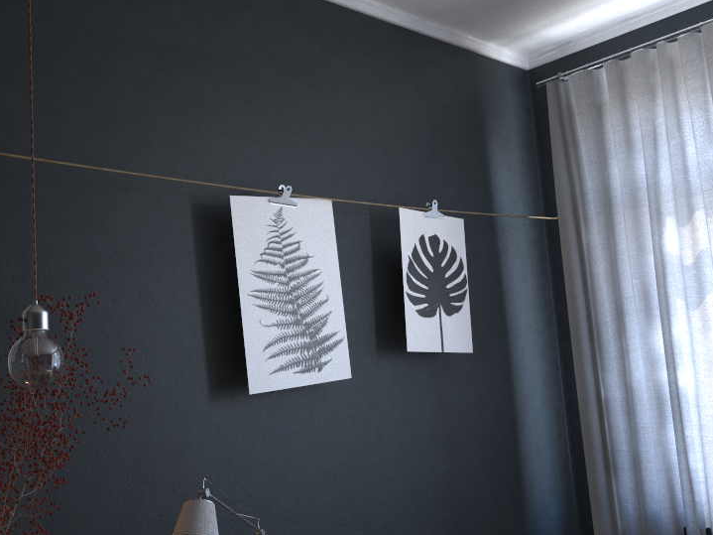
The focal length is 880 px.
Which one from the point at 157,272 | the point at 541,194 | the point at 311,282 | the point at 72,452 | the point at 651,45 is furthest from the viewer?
the point at 541,194

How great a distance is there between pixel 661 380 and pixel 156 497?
2207 mm

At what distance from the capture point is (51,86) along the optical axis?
2.62m

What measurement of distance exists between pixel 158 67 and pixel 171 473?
132 centimetres

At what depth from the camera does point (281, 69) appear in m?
3.29

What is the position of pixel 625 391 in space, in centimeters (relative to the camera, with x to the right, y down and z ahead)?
(116, 54, 383)

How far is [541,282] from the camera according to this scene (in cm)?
429

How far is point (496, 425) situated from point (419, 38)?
174cm

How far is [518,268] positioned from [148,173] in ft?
6.54

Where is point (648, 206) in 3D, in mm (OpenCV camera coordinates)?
(1265, -263, 3844)

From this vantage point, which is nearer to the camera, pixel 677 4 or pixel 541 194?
pixel 677 4

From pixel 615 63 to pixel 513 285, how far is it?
1094mm

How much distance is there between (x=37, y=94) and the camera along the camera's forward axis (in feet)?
8.48

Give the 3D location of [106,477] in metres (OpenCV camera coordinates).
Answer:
(-0.73, 0.61, 2.55)

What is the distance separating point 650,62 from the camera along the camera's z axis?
3.84 m

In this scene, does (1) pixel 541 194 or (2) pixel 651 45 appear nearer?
(2) pixel 651 45

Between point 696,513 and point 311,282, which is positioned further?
point 696,513

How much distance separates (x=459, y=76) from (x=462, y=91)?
0.23ft

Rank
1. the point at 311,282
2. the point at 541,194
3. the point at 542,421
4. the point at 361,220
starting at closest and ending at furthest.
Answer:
the point at 311,282 < the point at 361,220 < the point at 542,421 < the point at 541,194

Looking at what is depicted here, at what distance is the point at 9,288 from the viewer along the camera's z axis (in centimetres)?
243

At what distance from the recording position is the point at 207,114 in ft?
9.90

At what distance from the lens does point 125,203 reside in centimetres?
274

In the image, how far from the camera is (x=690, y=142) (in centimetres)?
373
